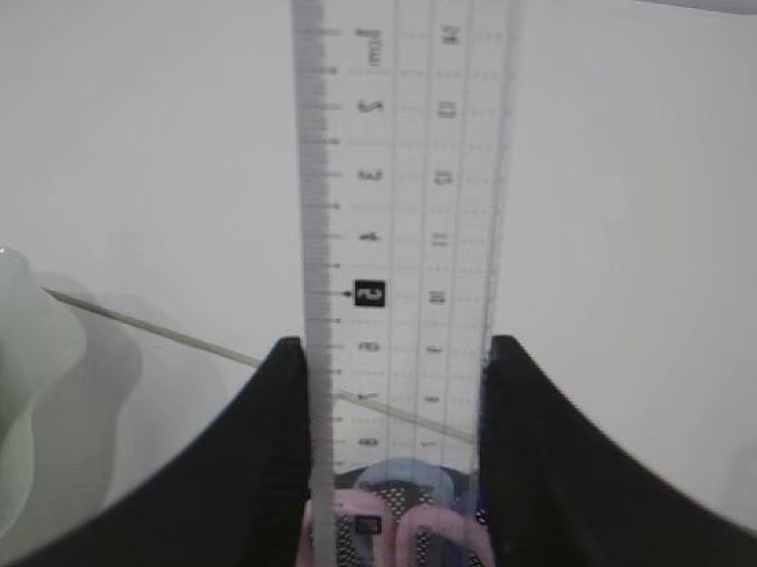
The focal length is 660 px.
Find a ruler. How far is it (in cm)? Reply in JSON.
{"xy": [406, 44], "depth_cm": 9.0}
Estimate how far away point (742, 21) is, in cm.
67.1
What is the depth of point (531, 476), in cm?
8.1
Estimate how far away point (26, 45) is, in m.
0.623
